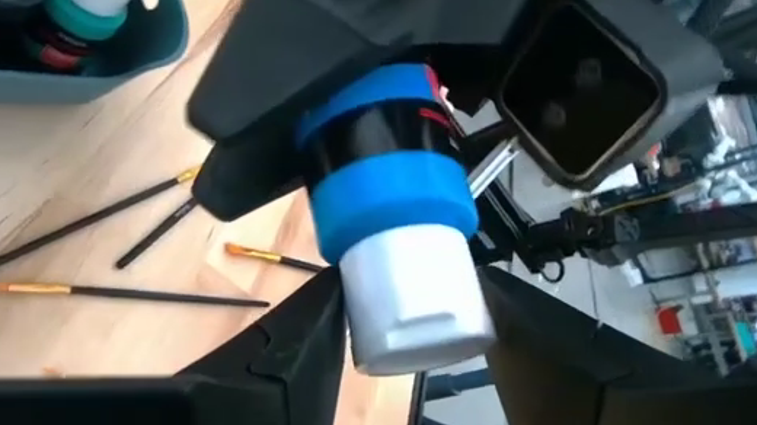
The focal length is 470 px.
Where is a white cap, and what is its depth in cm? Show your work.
Pixel: (415, 296)
Endpoints: (406, 228), (427, 370)
Apparent size = sqrt((427 - 406)^2 + (370 - 228)^2) = 144 px
True size: about 2.9 cm
Distance from the camera = focal length * true size / apparent size = 470 * 2.9 / 144 = 9.5 cm
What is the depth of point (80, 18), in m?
0.212
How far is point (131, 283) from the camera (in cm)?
27.2
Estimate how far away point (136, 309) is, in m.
0.268
